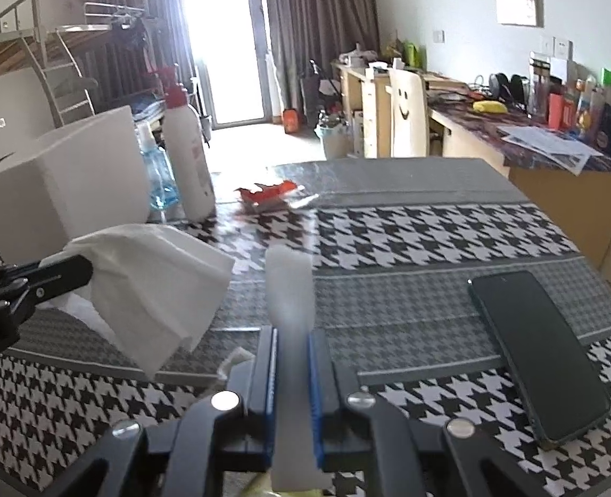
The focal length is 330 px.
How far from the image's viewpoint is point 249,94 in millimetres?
3581

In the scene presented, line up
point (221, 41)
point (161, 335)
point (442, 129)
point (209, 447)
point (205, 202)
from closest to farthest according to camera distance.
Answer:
1. point (209, 447)
2. point (161, 335)
3. point (205, 202)
4. point (442, 129)
5. point (221, 41)

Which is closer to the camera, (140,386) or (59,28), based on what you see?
(140,386)

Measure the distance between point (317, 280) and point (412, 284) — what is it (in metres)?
0.087

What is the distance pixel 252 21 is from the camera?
306.0cm

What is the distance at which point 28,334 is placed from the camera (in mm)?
248

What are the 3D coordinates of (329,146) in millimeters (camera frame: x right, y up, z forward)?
(194, 819, 2529)

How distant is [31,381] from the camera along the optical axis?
0.201 meters

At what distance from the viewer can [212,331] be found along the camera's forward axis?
0.833 ft

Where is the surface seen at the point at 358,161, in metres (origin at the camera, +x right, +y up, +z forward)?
(0.089, 0.145, 0.528)

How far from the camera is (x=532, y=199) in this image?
570 mm

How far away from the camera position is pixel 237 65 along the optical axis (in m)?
3.368

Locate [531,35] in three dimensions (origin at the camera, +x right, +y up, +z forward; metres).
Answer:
(0.942, 0.876, 0.879)

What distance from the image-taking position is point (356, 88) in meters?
2.341

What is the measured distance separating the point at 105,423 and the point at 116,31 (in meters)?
3.175

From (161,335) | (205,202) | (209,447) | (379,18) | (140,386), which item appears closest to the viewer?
(209,447)

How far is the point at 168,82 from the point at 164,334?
308mm

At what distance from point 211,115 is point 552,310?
402.5 cm

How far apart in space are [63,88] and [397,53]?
260.4cm

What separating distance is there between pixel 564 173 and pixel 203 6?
395.7cm

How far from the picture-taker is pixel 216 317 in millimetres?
267

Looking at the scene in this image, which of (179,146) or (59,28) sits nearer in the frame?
(179,146)

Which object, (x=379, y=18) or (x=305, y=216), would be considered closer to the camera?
(x=305, y=216)
